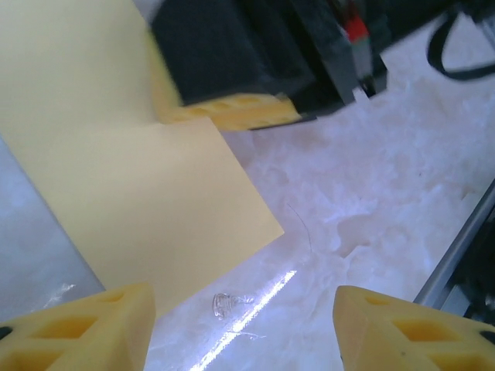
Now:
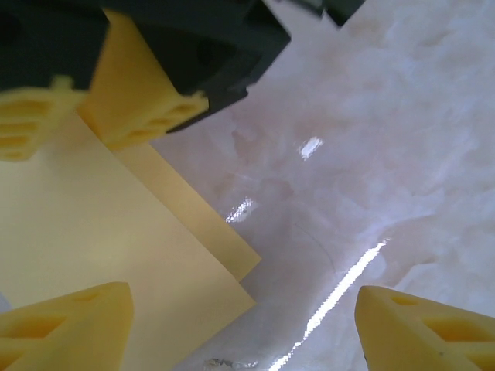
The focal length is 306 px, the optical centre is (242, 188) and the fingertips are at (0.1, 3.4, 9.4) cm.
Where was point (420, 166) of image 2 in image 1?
[365, 182]
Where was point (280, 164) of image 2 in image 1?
[281, 159]
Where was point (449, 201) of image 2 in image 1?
[380, 207]
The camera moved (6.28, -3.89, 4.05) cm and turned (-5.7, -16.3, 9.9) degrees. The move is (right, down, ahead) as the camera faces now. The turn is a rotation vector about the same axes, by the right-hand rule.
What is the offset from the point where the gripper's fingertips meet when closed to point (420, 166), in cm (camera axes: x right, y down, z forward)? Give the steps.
In image 1: (365, 182)
Lens distortion: small
With the camera's turn undone = (365, 182) rotated by (5.7, 16.3, -9.9) degrees = (478, 114)
Parallax in x = 478 - 420 = 58 px
Pixels from centre = 478 - 242 = 236 px
Depth = (focal length * move right - pixels from centre * move ahead) / parallax = (306 * 6.28 - 236 * 4.05) / 58 = (1921.68 - 955.8) / 58 = 965.88 / 58 = 16.7 cm
Right of the camera = (x - centre x) * depth / focal length = (420 - 242) * 16.7 / 306 = 9.7 cm
Down from the camera = (y - centre y) * depth / focal length = (166 - 188) * 16.7 / 306 = -1.2 cm
Offset = (right, down, depth) - fingertips = (9.7, -1.2, 16.7) - (0.1, 3.4, 9.4) = (9.6, -4.6, 7.3) cm
Is that point where the fingertips would close? no
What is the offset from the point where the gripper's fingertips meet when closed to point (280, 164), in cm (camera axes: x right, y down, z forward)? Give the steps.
In image 1: (281, 159)
Lens distortion: small
With the camera's turn undone = (281, 159) rotated by (5.7, 16.3, -9.9) degrees = (367, 109)
Parallax in x = 367 - 280 = 87 px
Pixels from centre = 367 - 242 = 125 px
Depth = (focal length * move right - pixels from centre * move ahead) / parallax = (306 * 6.28 - 125 * 4.05) / 87 = (1921.68 - 506.25) / 87 = 1415.43 / 87 = 16.3 cm
Right of the camera = (x - centre x) * depth / focal length = (280 - 242) * 16.3 / 306 = 2.0 cm
Down from the camera = (y - centre y) * depth / focal length = (164 - 188) * 16.3 / 306 = -1.3 cm
Offset = (right, down, depth) - fingertips = (2.0, -1.3, 16.3) - (0.1, 3.4, 9.4) = (1.9, -4.7, 6.9) cm
Is that point where the fingertips would close? no
